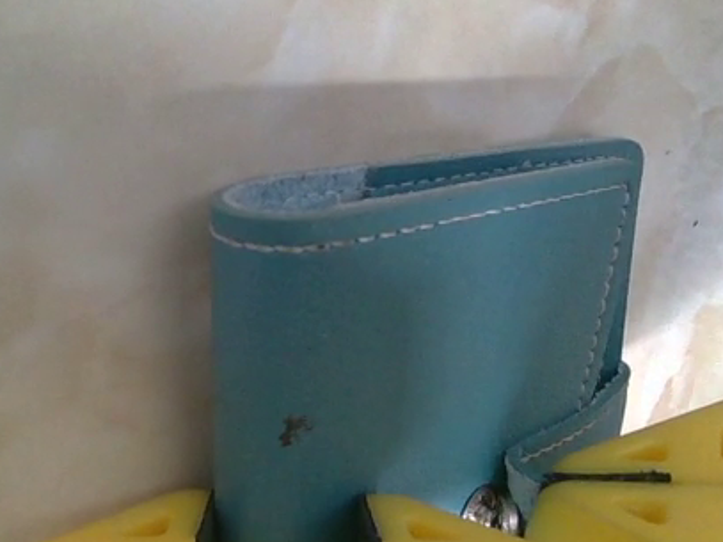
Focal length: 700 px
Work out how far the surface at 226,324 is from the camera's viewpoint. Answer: 0.075 m.
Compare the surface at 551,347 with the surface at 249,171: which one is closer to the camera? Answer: The surface at 249,171.
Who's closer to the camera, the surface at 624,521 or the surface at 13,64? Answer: The surface at 13,64.
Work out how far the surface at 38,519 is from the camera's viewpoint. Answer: 0.078 m.
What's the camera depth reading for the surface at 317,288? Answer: 0.074 m.
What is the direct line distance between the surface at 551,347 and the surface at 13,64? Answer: 0.084 m.
